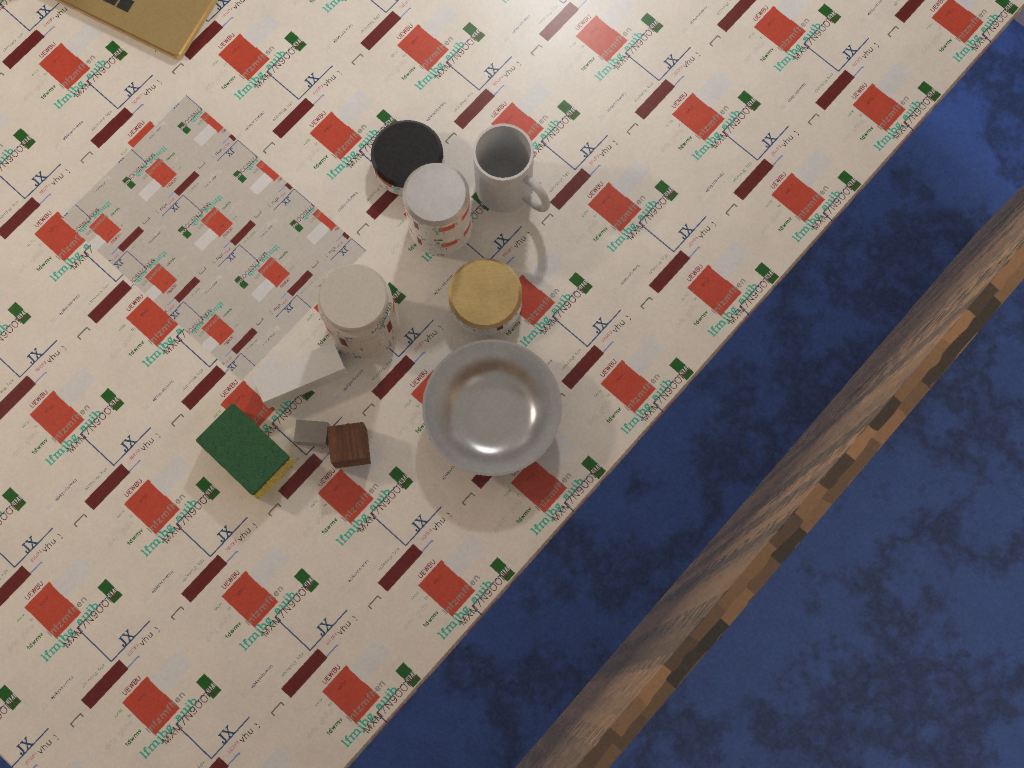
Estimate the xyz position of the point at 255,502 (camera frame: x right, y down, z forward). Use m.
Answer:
(-0.289, 0.133, 1.528)

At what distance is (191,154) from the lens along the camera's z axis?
1623 mm

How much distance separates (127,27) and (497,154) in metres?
0.481

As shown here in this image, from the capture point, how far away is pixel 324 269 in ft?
5.217

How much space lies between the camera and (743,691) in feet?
7.415

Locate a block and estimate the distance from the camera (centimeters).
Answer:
(348, 445), 150.1 centimeters

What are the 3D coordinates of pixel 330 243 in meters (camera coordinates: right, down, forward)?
(-0.213, -0.165, 1.597)

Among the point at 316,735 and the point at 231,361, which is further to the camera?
the point at 231,361

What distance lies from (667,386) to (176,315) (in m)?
0.574

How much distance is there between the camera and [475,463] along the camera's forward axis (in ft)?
4.970

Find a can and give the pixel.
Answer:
[403, 152]

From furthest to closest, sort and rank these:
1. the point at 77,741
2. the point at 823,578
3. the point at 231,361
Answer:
the point at 823,578 > the point at 231,361 > the point at 77,741

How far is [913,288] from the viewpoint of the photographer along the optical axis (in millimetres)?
2417

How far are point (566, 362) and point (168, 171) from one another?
1.729 feet

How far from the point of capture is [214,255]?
5.231ft

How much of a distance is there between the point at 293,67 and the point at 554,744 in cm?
88.8

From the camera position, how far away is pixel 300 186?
161.4 cm

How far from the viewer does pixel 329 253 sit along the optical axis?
159.4cm

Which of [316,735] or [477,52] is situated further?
[477,52]
